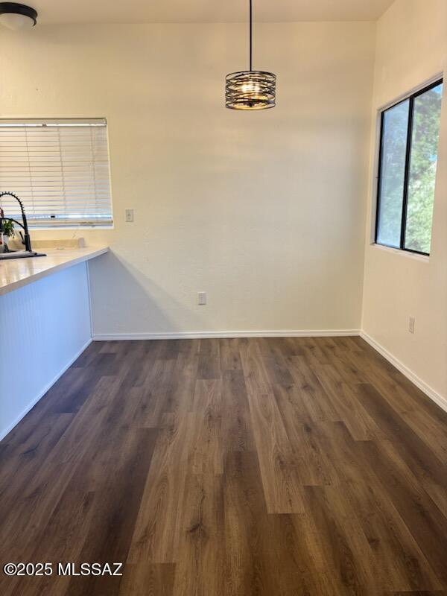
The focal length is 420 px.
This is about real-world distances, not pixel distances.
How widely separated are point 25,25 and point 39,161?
1.07 meters

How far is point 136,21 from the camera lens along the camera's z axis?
3.62 metres

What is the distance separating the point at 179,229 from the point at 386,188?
6.25 ft

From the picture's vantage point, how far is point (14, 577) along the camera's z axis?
4.86ft

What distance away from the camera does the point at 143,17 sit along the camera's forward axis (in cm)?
354

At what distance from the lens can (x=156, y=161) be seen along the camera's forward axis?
389cm

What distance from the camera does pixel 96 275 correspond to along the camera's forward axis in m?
4.07

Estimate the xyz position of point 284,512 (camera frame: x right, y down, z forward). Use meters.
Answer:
(0.26, 0.90, 1.78)

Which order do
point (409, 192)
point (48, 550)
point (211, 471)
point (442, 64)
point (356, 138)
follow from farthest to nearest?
point (356, 138) → point (409, 192) → point (442, 64) → point (211, 471) → point (48, 550)

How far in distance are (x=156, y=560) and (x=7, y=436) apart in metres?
1.31

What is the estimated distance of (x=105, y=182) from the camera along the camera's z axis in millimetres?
3955

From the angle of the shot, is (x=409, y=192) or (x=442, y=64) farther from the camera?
(x=409, y=192)

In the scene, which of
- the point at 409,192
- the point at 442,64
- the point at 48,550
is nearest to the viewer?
the point at 48,550

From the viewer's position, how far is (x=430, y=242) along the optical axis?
9.36ft

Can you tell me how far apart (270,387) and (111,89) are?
2925 millimetres

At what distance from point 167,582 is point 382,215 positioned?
339cm

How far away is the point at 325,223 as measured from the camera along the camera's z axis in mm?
4039

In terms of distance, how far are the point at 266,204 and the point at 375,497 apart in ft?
9.07

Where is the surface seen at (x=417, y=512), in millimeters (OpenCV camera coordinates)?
(812, 896, 1773)

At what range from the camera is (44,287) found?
3.06 meters

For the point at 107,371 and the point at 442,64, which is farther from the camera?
the point at 107,371

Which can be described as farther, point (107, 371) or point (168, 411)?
point (107, 371)

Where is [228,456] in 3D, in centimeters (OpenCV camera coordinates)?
(3, 82, 219)
